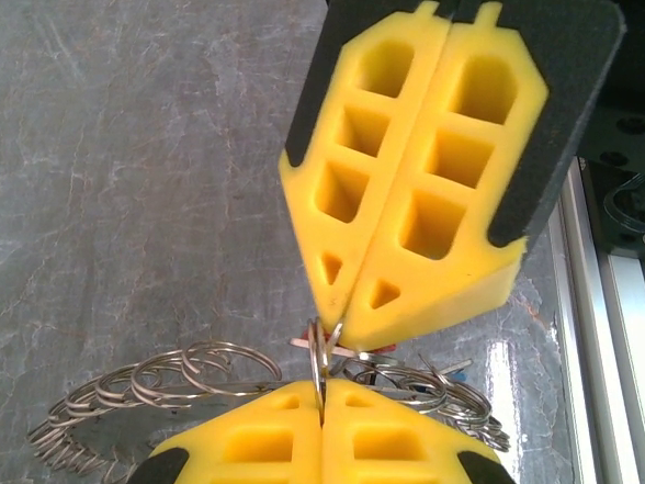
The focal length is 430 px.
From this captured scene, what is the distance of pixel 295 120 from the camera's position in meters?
0.089

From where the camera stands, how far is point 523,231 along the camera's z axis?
0.069m

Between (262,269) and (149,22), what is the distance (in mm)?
327

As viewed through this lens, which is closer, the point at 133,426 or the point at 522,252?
the point at 522,252

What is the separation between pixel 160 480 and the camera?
0.188 feet

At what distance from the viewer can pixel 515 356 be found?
264mm

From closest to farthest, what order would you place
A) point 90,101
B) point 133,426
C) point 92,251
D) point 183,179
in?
point 133,426
point 92,251
point 183,179
point 90,101

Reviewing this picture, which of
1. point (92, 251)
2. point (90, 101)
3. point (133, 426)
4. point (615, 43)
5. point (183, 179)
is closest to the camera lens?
point (615, 43)

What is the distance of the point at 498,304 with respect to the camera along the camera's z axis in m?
0.089

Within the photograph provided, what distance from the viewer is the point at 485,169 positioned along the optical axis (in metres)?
0.072

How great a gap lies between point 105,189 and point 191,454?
1.015 ft

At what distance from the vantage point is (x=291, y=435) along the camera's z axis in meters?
0.071

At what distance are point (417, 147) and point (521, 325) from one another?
0.780 feet

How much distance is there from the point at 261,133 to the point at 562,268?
0.252m

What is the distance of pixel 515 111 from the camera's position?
0.070 meters

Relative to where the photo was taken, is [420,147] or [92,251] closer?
[420,147]

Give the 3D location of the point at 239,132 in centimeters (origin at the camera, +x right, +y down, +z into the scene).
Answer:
(-7.0, -9.3, 36.3)

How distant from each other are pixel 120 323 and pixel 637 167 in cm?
27.0

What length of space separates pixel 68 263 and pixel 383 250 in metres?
0.281

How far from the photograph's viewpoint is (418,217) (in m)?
0.083

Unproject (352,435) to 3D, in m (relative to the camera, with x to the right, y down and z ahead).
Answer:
(0.005, 0.032, 0.070)

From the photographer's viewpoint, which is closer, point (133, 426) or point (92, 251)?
point (133, 426)

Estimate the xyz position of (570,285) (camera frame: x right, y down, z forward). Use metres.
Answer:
(0.169, 0.030, 0.294)
